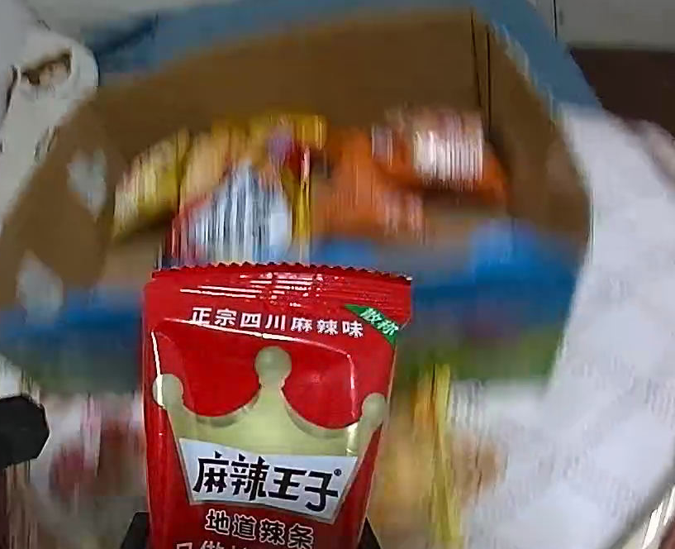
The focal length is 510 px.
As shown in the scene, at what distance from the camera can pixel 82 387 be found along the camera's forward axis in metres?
0.316

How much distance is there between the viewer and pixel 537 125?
0.277m

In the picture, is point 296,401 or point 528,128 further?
point 528,128

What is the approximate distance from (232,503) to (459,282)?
0.151m

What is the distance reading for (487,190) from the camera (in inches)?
14.10

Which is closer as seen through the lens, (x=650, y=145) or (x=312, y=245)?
(x=312, y=245)

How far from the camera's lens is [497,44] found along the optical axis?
1.068ft

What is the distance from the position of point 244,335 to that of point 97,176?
42.3 cm

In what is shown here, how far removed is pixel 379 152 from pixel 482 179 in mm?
79

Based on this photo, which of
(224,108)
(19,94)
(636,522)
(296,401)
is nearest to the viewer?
(296,401)

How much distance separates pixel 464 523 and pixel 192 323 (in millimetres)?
216

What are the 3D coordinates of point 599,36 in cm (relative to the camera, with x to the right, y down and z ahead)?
(107.0, -100.6, 169.6)

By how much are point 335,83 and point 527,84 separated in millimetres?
169

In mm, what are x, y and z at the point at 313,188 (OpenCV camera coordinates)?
(-16, -65, 379)

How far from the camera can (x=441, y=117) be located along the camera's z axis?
1.340 feet

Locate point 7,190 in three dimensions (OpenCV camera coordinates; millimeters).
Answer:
(-824, -263, 1108)

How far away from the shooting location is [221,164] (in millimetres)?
408

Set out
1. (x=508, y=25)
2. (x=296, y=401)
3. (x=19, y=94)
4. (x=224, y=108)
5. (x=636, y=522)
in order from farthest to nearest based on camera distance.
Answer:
1. (x=19, y=94)
2. (x=508, y=25)
3. (x=224, y=108)
4. (x=636, y=522)
5. (x=296, y=401)

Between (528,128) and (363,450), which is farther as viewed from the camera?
(528,128)

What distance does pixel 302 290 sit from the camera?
0.314 ft

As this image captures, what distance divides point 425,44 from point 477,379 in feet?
0.836

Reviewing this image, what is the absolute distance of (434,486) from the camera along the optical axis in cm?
25.7

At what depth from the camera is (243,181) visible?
0.386 metres
